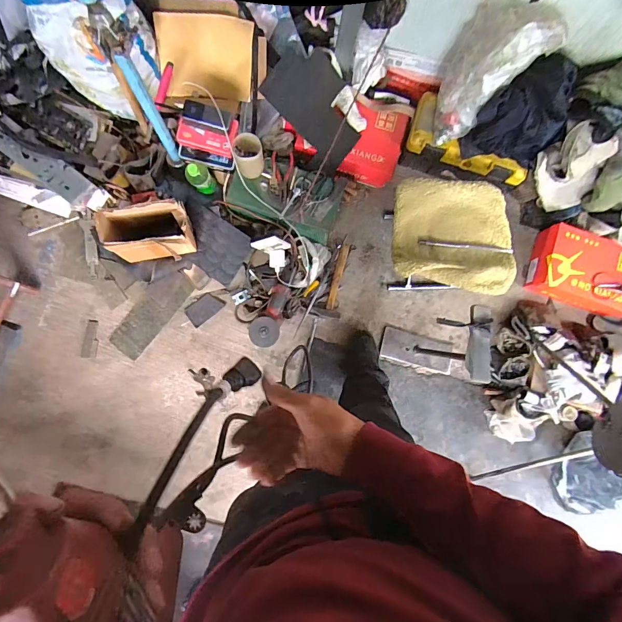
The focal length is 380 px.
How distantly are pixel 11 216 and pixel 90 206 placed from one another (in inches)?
10.00

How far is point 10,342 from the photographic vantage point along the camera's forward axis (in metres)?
1.073

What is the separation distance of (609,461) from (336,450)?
0.840m

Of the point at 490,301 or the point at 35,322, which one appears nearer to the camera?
the point at 35,322

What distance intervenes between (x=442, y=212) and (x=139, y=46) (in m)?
0.860

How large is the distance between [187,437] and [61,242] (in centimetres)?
112.6

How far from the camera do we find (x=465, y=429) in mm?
1218

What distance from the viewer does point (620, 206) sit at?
3.452 ft

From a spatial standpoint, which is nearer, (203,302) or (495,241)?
(495,241)

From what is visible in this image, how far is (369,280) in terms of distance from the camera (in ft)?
4.055

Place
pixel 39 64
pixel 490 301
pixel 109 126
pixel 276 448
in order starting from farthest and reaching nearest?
pixel 490 301, pixel 109 126, pixel 39 64, pixel 276 448

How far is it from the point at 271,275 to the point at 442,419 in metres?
0.714

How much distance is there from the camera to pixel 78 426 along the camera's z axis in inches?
43.64

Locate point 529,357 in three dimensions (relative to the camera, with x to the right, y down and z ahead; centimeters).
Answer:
(67.0, 14.2, 116.3)

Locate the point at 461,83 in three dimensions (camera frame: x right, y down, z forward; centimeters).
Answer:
(37.3, -56.2, 94.1)

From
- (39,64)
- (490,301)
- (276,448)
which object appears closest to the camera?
(276,448)

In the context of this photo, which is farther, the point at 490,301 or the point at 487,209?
the point at 490,301

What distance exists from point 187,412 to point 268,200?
670mm

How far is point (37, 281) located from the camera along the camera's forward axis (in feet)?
3.635

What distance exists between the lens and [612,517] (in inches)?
42.70

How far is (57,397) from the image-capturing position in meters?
1.081

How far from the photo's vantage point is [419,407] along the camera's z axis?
4.001 ft

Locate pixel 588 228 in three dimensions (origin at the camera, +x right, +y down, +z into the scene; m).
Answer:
(0.812, -0.242, 1.110)
